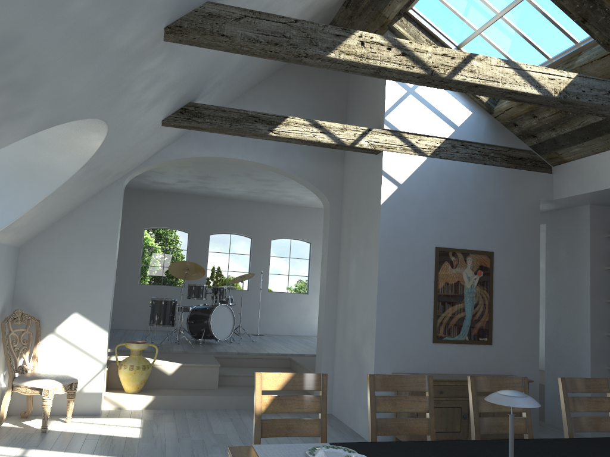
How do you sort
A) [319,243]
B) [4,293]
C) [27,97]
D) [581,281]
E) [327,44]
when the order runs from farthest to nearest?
[319,243], [581,281], [4,293], [327,44], [27,97]

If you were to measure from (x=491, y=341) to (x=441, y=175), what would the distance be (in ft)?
6.37

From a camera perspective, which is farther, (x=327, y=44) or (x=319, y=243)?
(x=319, y=243)

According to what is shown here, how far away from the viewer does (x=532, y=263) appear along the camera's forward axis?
616cm

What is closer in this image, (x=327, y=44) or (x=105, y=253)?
(x=327, y=44)

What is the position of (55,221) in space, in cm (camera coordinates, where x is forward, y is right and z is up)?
(592, -279, 8)

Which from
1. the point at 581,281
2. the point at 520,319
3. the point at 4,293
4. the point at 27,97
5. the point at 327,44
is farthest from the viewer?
the point at 581,281

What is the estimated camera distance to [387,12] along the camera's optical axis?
5.72 meters

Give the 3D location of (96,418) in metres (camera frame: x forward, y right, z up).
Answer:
(5.79, -2.28, -2.08)

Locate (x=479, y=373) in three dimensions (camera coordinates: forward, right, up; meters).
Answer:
(5.84, 1.93, -1.61)

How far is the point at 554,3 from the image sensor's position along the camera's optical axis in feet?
14.6

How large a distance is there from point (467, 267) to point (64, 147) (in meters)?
4.28

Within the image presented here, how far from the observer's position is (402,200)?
19.0 ft

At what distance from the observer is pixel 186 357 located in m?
7.55

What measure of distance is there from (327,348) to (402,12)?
13.3 feet

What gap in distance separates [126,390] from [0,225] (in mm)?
2636

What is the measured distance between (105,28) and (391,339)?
13.4 ft

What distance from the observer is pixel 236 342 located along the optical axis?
378 inches

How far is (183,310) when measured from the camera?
9.74 meters

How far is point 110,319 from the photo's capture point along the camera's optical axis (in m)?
6.18

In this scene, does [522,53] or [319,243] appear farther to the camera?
[319,243]

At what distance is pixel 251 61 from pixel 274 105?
4.42ft

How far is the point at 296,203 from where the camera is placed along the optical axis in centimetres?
1181
